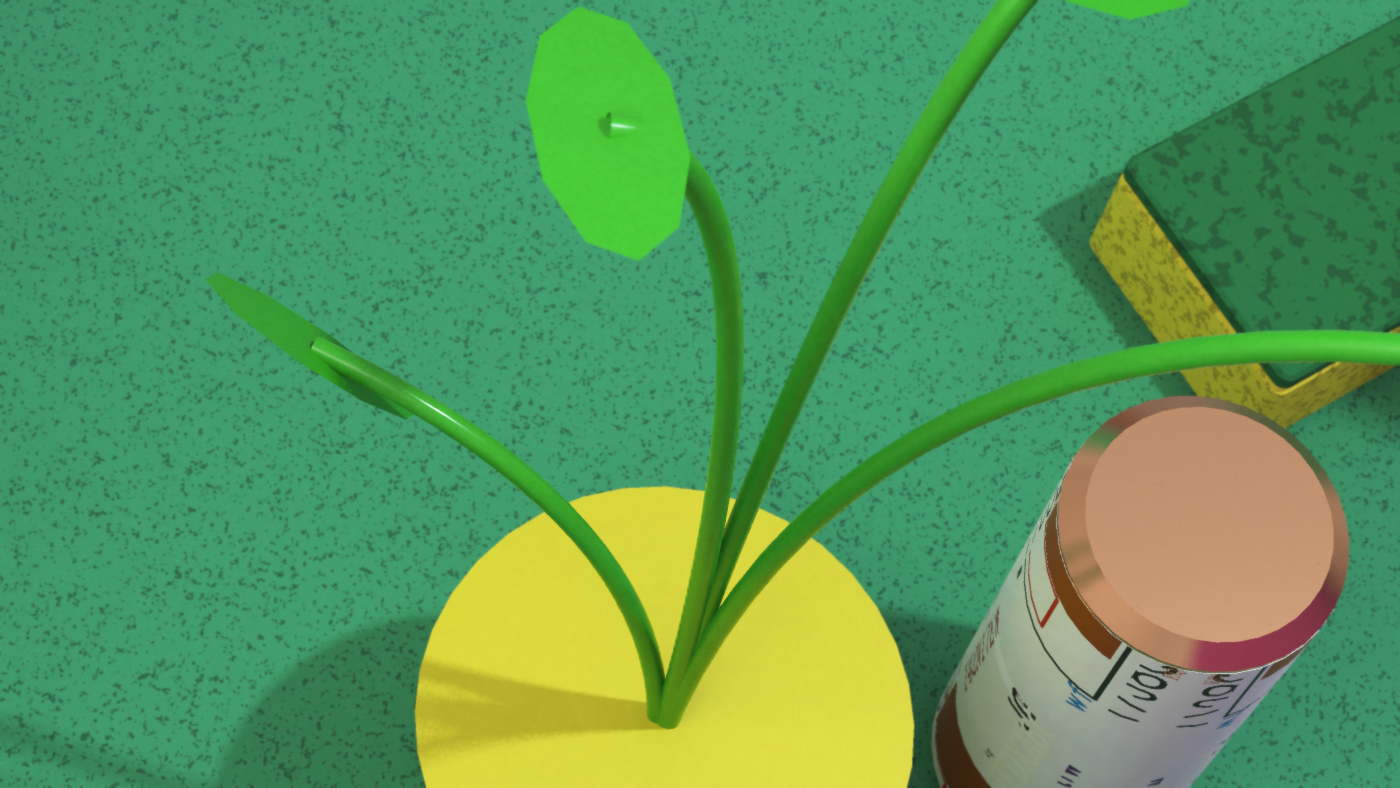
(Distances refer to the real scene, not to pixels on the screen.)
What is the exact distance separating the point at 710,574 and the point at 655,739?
0.256 ft

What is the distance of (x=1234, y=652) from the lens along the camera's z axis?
0.569 metres

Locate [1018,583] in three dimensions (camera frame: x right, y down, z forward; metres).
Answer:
(0.060, 0.035, 0.610)

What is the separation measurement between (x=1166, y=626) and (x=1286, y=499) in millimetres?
34

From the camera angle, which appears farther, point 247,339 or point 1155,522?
point 247,339

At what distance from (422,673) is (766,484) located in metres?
0.121

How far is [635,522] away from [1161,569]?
0.105 meters

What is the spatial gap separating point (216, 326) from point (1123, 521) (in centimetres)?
23.3

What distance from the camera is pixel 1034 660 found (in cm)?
60.6

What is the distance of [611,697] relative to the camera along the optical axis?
604mm

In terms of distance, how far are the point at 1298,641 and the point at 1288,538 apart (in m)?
0.018

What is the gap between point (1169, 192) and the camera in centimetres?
71.3

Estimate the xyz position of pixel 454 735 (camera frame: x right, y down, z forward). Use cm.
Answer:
(-4.5, 6.3, 59.8)

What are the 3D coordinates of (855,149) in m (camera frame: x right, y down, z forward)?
(0.036, -0.057, 0.755)

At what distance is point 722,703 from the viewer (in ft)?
1.989

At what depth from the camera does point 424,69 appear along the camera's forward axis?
750 mm

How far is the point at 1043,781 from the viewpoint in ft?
2.097

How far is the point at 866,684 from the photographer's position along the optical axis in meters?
0.611

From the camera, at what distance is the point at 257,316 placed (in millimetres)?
519

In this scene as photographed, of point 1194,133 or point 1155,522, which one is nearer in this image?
point 1155,522

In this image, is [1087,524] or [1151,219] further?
[1151,219]
